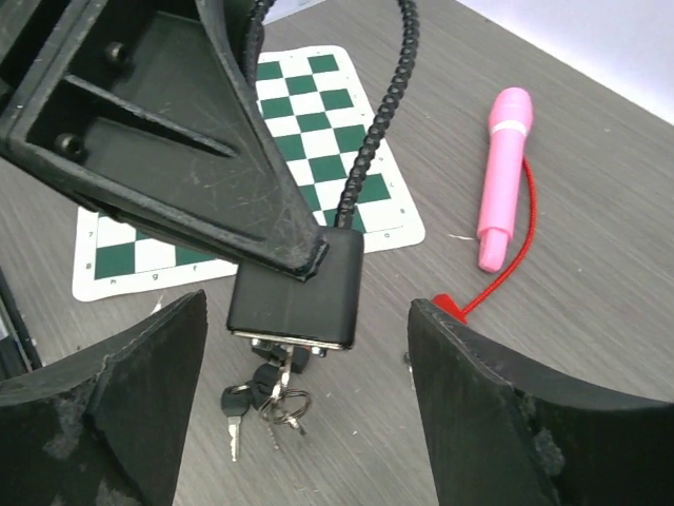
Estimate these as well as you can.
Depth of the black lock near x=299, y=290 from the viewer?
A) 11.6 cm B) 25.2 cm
A
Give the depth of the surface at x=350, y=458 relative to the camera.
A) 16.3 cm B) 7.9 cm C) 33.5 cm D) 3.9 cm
C
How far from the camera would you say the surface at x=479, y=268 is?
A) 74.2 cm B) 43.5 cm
B
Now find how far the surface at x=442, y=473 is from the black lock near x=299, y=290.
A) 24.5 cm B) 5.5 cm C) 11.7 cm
B
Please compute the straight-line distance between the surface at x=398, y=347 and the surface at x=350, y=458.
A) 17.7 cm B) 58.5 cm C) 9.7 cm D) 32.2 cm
C
